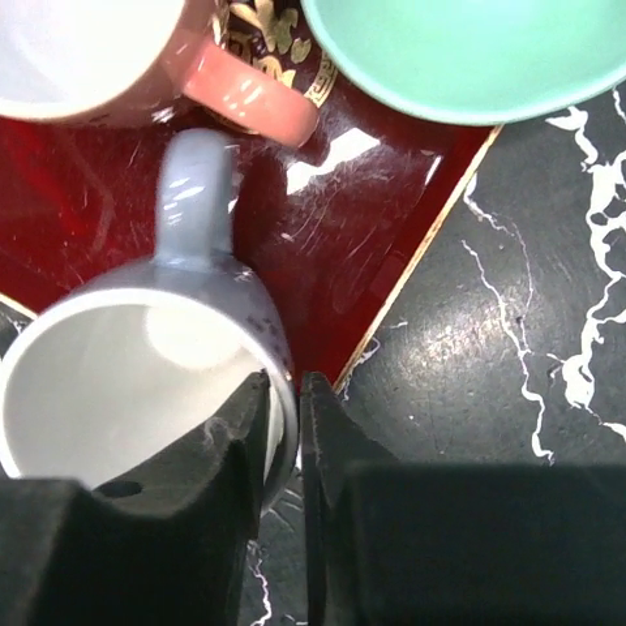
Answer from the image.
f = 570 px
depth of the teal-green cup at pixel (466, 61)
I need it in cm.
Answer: about 16.3 centimetres
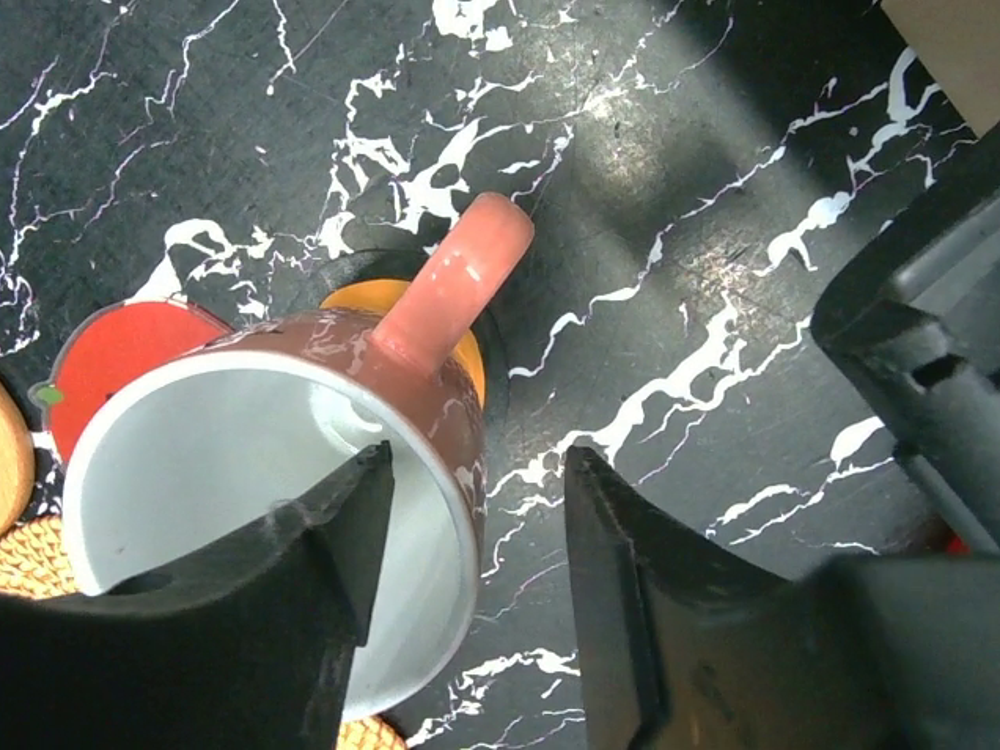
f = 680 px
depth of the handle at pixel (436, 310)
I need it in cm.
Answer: about 13.1 centimetres
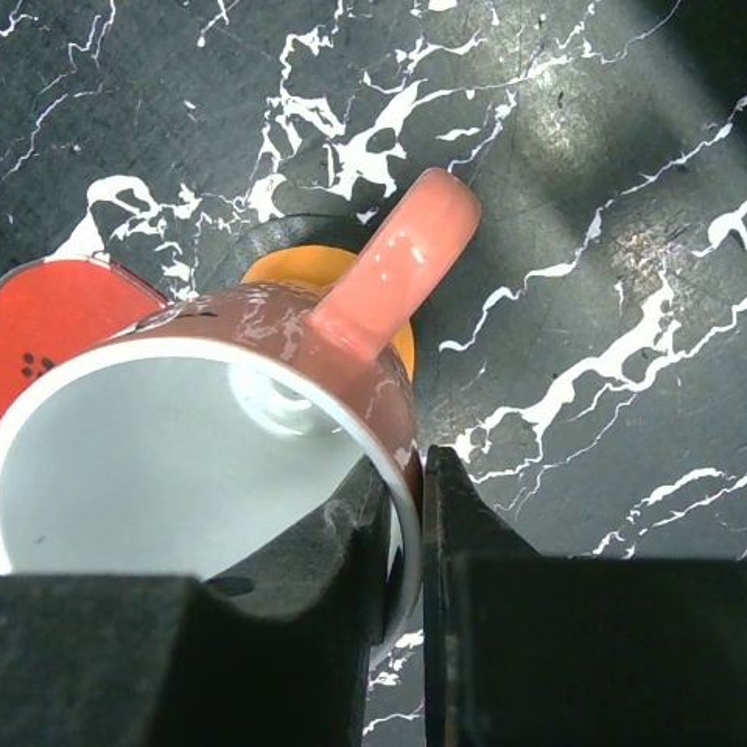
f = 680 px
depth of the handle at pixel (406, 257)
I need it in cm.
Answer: about 12.2 centimetres
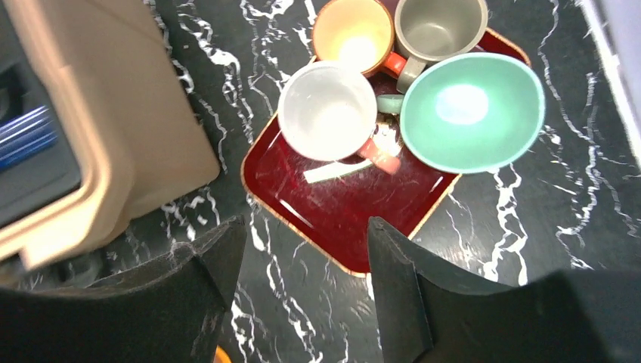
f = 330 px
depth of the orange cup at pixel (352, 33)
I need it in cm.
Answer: about 26.1 centimetres
